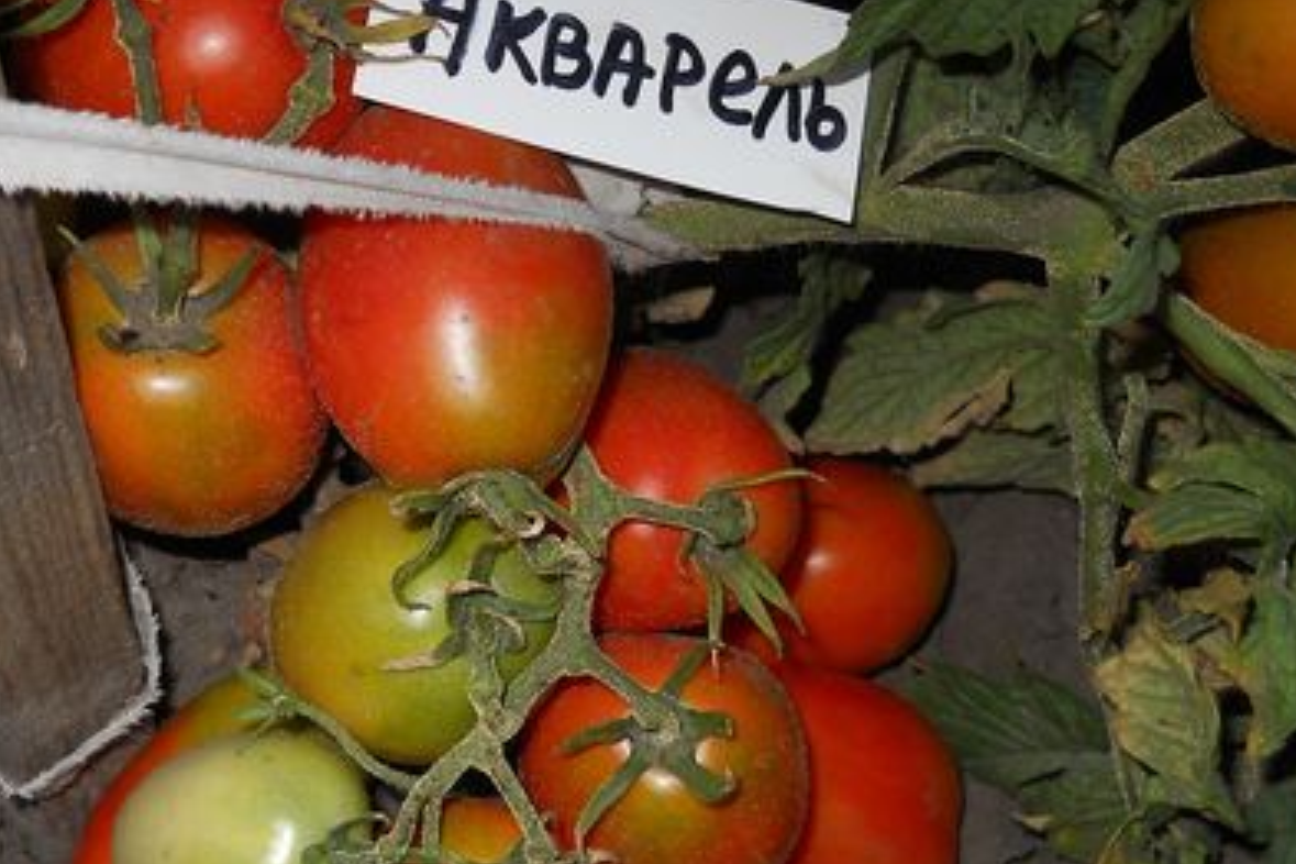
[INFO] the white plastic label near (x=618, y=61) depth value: 54.9 cm
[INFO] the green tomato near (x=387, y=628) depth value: 52.1 cm
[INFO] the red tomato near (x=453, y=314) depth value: 50.8 cm
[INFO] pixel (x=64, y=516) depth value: 52.6 cm
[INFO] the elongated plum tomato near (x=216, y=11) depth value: 53.0 cm
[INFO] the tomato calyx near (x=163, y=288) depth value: 52.4 cm
